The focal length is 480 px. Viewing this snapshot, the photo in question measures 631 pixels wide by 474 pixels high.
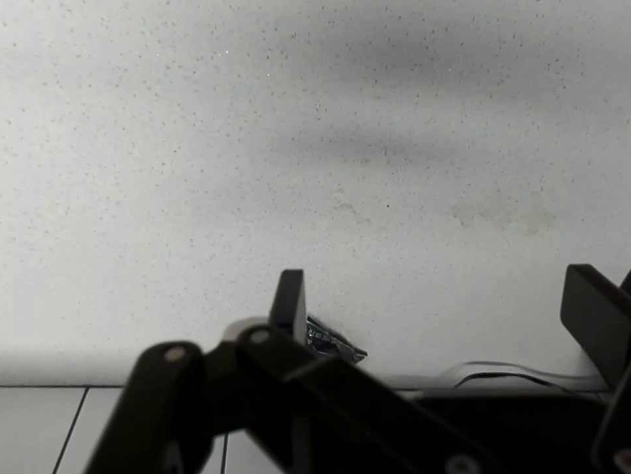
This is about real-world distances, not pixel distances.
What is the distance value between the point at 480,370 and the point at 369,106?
0.461 metres

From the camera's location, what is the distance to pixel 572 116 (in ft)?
1.572

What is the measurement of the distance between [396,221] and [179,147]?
0.815 feet

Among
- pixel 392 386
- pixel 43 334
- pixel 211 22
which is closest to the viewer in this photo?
pixel 211 22

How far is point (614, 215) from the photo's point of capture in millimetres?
553

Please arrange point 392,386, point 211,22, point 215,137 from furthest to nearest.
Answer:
point 392,386
point 215,137
point 211,22

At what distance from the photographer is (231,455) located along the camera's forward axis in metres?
0.657

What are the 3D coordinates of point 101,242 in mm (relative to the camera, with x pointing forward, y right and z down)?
(564, -243, 6)

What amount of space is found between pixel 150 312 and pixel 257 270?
155 millimetres

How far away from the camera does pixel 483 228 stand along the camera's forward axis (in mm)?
562

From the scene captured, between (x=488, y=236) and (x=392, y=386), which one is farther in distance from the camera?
(x=392, y=386)

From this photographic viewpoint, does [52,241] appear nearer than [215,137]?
No

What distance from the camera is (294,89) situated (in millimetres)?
459

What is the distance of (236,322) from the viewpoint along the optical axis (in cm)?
64.8

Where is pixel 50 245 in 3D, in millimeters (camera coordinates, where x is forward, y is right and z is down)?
(565, -300, 10)

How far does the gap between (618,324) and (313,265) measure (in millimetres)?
475

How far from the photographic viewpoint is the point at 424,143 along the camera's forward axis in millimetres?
494

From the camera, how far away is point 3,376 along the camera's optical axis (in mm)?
703

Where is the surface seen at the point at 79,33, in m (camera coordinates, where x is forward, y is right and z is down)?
(0.429, -0.203, -0.176)

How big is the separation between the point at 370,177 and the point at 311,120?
0.298ft

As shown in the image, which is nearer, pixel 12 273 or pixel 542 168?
pixel 542 168

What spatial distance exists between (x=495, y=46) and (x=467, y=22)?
0.037m

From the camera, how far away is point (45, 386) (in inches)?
28.24
